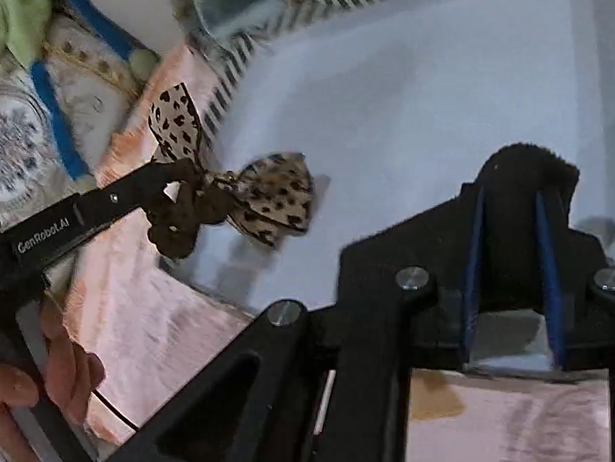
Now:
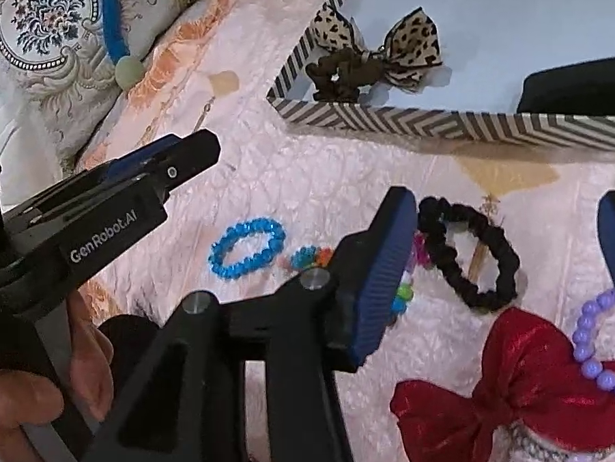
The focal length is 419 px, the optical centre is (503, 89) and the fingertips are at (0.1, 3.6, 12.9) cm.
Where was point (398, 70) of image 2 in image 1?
[249, 215]
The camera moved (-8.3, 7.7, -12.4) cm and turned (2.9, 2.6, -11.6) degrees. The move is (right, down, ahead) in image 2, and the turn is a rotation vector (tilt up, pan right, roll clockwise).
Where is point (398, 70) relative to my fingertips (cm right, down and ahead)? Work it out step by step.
Match in image 1: (249, 215)
Lens distortion: too large to triangulate
Depth by eye ≈ 33.2 cm
Right of the camera = (x - centre x) * depth / focal length = (398 - 503) * 33.2 / 419 = -8.3 cm
Down from the camera = (y - centre y) * depth / focal length = (70 - 89) * 33.2 / 419 = -1.5 cm
Offset = (right, down, depth) - fingertips = (-8.3, -1.5, 33.2) - (0.1, 3.6, 12.9) = (-8.4, -5.1, 20.3) cm
Would closing now pinch that exact spot? no
